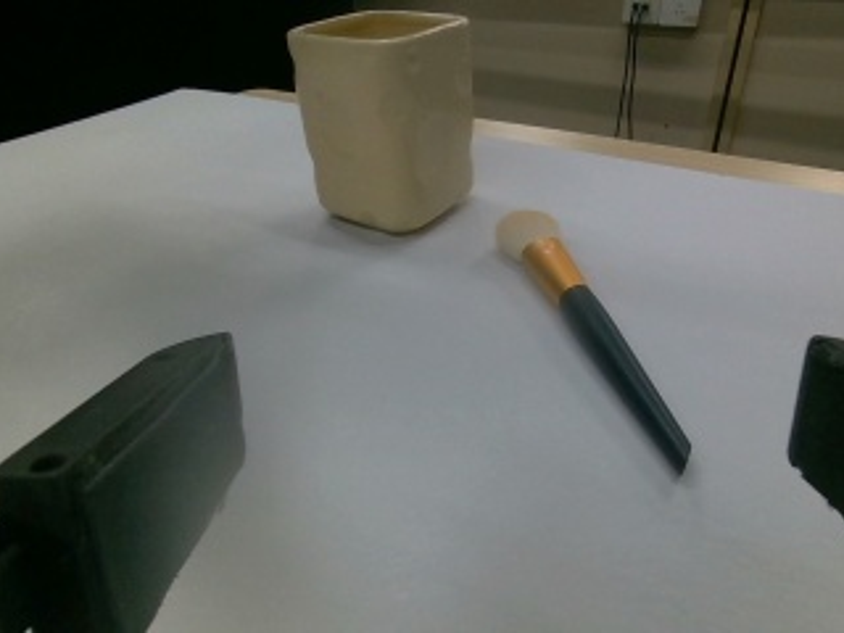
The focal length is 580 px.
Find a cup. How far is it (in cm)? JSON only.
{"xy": [386, 117], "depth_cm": 29.3}
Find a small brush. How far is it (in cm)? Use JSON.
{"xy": [597, 328], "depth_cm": 24.2}
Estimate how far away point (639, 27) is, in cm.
136.3
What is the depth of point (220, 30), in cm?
118.9
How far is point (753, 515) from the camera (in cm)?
18.1
